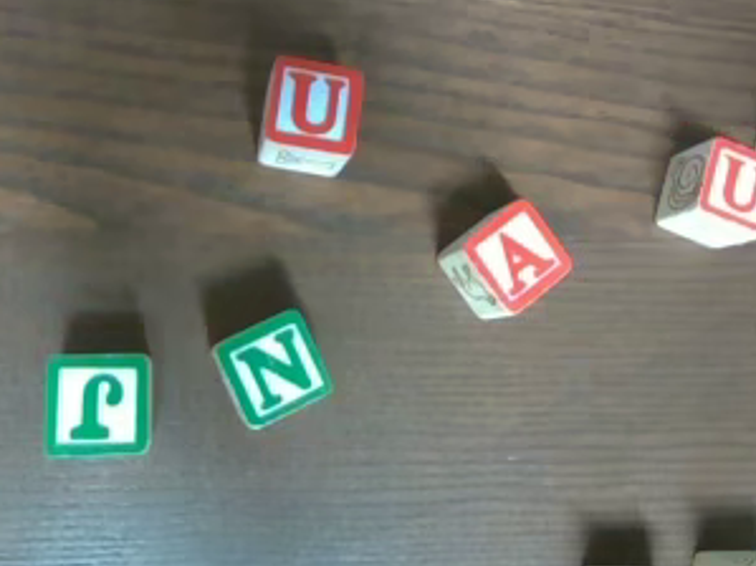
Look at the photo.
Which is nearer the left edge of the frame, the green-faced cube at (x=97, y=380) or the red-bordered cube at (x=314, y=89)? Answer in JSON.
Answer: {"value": "the green-faced cube"}
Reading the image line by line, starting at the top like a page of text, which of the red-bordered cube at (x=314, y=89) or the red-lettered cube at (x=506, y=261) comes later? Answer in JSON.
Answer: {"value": "the red-lettered cube"}
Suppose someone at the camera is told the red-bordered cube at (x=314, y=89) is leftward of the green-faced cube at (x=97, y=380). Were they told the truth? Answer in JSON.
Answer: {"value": "no"}
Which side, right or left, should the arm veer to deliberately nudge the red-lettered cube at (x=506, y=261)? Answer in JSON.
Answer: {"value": "right"}
